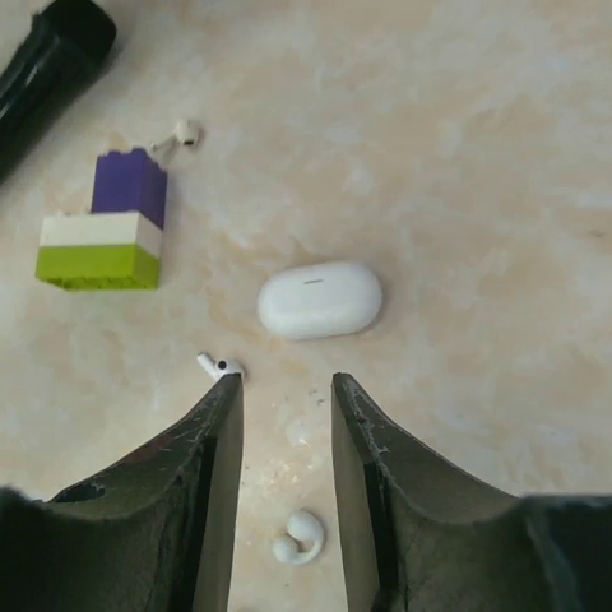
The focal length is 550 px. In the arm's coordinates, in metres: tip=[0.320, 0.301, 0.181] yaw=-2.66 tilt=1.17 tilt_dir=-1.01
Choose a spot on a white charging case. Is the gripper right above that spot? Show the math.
White charging case: at (319, 300)
Going straight down, the gripper lands at: (346, 431)
Error right in the image ≈ -0.010 m
Error up in the image ≈ 0.066 m
Image right, in the arm's axes = (cos(yaw), sin(yaw)) = (cos(-2.66), sin(-2.66)) = (-0.886, -0.463)
Image up, in the arm's axes = (-sin(yaw), cos(yaw)) = (0.463, -0.886)
Move = error right * image right + error up * image up = -0.010 * (-0.886, -0.463) + 0.066 * (0.463, -0.886) = (0.039, -0.054) m
New position = tip + move = (0.320, 0.301) + (0.039, -0.054) = (0.359, 0.247) m
Length of the move = sqrt(0.039^2 + (-0.054)^2) = 0.067 m
Lined up (within 0.02 m)? 0.067 >= 0.02, so no
